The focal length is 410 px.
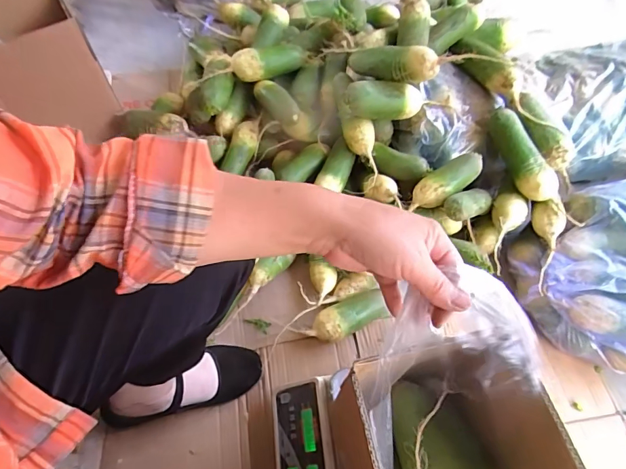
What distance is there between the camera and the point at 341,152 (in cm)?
82.8

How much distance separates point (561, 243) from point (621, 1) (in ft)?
4.437

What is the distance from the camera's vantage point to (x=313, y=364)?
0.684m

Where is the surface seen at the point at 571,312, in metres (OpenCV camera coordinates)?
(0.430, 0.130, 0.680)

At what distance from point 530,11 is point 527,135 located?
97.3cm

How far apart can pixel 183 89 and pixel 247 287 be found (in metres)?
0.527

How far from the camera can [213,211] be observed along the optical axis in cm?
29.4

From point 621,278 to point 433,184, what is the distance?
1.079ft

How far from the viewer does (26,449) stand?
0.357m

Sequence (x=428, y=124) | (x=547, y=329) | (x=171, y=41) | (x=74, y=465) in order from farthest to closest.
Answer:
(x=171, y=41) → (x=428, y=124) → (x=547, y=329) → (x=74, y=465)

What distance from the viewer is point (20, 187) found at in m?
0.241

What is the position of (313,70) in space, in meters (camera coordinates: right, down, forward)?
(0.000, -0.356, 0.888)

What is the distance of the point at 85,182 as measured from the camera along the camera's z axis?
0.282 m

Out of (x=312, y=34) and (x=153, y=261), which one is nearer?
(x=153, y=261)

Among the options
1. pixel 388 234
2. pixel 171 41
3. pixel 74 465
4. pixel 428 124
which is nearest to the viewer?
pixel 388 234

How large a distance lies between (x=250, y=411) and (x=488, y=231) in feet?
1.746

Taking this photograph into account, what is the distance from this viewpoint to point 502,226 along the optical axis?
0.738 m

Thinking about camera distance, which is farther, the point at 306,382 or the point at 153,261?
the point at 306,382

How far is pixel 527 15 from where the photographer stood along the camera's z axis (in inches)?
56.31

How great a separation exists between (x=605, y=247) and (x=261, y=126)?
678 mm

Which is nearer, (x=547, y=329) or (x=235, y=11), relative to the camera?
(x=547, y=329)

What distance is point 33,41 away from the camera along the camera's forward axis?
73.8 centimetres

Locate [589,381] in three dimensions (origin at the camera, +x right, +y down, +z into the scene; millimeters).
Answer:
(479, 254, 707)
